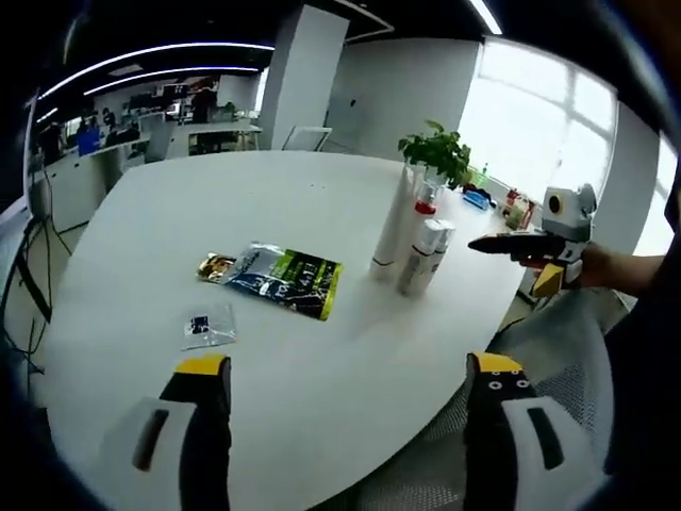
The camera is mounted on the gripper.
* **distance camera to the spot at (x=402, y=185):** 0.3 meters
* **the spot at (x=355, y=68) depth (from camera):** 2.7 meters
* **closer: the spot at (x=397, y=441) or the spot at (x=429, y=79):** the spot at (x=397, y=441)
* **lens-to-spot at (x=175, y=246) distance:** 0.3 meters
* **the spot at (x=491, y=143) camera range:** 1.8 meters
